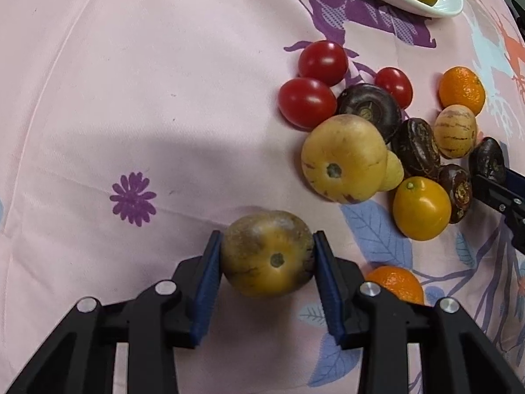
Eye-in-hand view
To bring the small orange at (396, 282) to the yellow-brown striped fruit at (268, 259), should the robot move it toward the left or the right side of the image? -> left
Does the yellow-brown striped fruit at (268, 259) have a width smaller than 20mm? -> no
